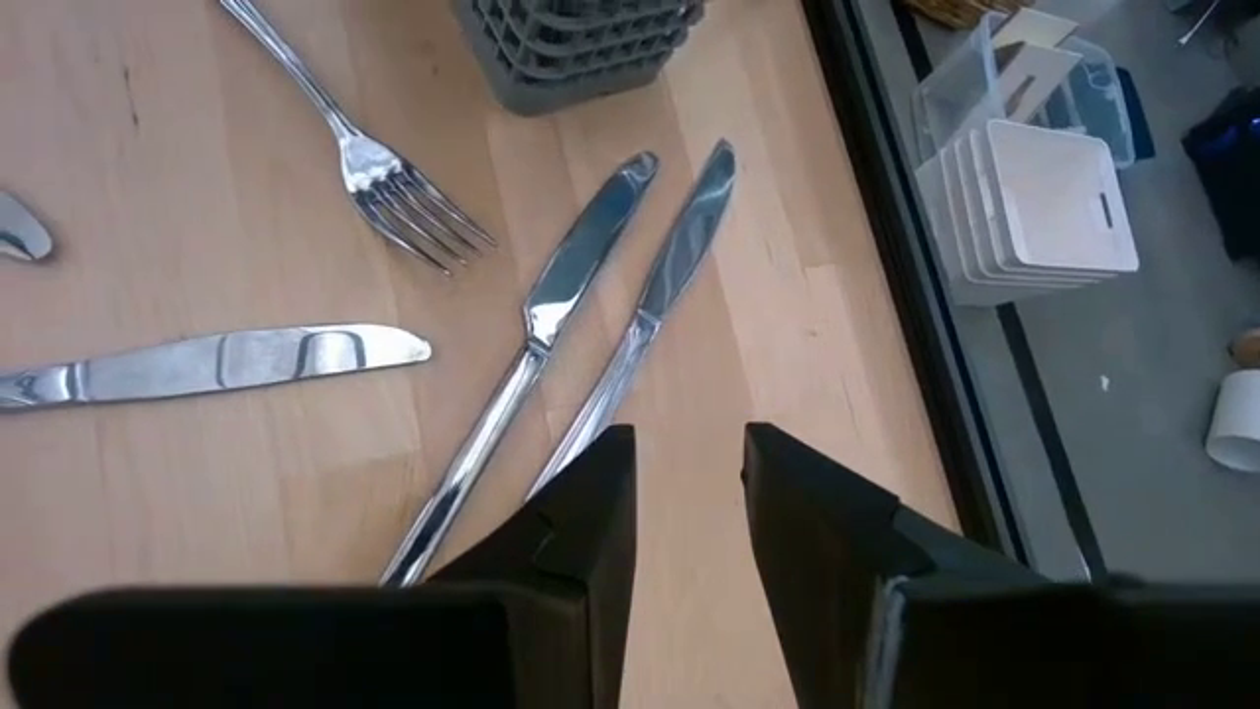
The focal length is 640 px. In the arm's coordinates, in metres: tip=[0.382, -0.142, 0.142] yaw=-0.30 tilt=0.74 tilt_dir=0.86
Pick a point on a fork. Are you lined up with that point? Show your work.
Fork: pixel (400, 199)
Spot straight below the gripper: (520, 511)
Error right in the picture ≈ -0.055 m
Error up in the picture ≈ 0.115 m
Picture right, in the arm's axes = (cos(yaw), sin(yaw)) = (cos(-0.30), sin(-0.30)) = (0.955, -0.296)
Picture up, in the arm's axes = (-sin(yaw), cos(yaw)) = (0.296, 0.955)
Move = error right × picture right + error up × picture up = -0.055 × (0.955, -0.296) + 0.115 × (0.296, 0.955) = (-0.018, 0.126) m
Target = tip + move = (0.382, -0.142) + (-0.018, 0.126) = (0.364, -0.016) m
Length of the move = √((-0.018)² + 0.126²) = 0.127 m
Lined up (within 0.02 m)? 0.127 ≥ 0.02, so no
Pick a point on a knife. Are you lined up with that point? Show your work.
Knife: pixel (601, 223)
Spot straight below the gripper: (520, 511)
Error right in the picture ≈ 0.027 m
Error up in the picture ≈ 0.121 m
Picture right, in the arm's axes = (cos(yaw), sin(yaw)) = (cos(-0.30), sin(-0.30)) = (0.955, -0.296)
Picture up, in the arm's axes = (-sin(yaw), cos(yaw)) = (0.296, 0.955)
Move = error right × picture right + error up × picture up = 0.027 × (0.955, -0.296) + 0.121 × (0.296, 0.955) = (0.062, 0.108) m
Target = tip + move = (0.382, -0.142) + (0.062, 0.108) = (0.444, -0.034) m
Length of the move = √(0.062² + 0.108²) = 0.125 m
Lined up (within 0.02 m)? 0.125 ≥ 0.02, so no
